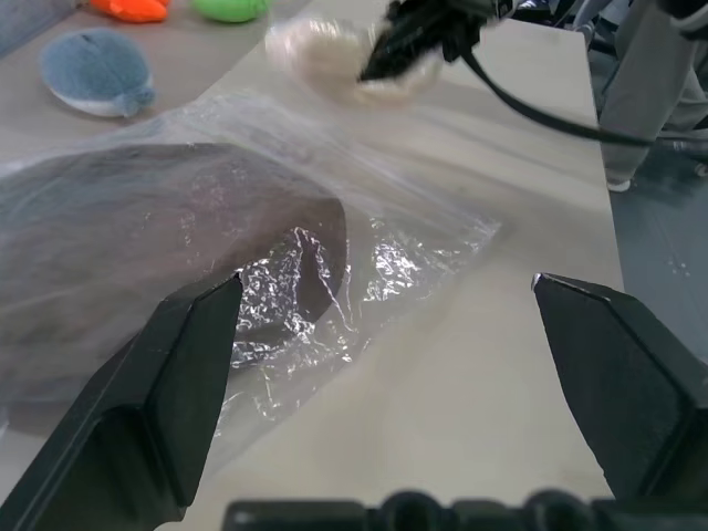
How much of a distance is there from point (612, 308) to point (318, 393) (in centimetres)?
15.7

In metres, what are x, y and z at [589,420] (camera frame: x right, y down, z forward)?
(0.043, 0.028, 0.079)

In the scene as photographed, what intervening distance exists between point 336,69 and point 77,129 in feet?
0.633

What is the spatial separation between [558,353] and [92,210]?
0.240 m

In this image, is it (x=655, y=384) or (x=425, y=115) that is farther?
(x=425, y=115)

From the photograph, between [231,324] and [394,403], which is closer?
[231,324]

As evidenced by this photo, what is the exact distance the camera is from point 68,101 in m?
0.316

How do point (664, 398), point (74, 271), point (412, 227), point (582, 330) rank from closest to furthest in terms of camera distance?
point (664, 398)
point (582, 330)
point (74, 271)
point (412, 227)

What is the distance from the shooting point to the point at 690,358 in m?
0.064

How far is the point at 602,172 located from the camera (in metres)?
0.361

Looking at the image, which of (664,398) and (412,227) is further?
(412,227)

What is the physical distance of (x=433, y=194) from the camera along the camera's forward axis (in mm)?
316

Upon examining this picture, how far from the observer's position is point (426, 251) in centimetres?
27.6

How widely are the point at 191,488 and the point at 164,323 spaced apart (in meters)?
0.027

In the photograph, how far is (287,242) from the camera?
25.6 centimetres

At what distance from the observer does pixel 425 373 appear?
22.3 cm

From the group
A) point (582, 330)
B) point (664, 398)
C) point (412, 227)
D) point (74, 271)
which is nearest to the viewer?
point (664, 398)

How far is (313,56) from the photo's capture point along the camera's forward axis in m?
0.292

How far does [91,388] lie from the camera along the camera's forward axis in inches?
2.43

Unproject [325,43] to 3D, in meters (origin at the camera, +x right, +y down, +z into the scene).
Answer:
(-0.018, -0.145, 0.283)

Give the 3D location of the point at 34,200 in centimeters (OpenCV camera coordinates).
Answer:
(-17.2, -3.5, 23.4)

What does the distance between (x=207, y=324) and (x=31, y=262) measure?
179 mm

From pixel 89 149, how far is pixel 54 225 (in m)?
0.095
